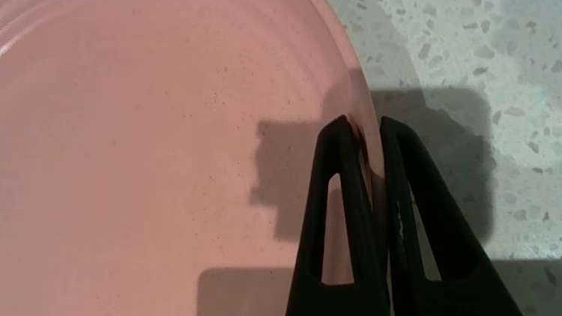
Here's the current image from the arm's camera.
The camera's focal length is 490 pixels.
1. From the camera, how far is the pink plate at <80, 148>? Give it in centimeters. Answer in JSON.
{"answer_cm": 18.7}
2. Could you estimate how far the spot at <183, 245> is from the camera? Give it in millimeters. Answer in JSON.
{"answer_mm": 166}
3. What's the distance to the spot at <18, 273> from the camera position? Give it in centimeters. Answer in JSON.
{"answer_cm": 18.6}
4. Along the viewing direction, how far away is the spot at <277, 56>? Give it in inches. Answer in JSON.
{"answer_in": 6.4}
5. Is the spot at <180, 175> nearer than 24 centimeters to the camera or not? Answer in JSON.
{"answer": true}
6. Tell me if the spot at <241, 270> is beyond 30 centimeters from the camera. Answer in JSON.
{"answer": false}
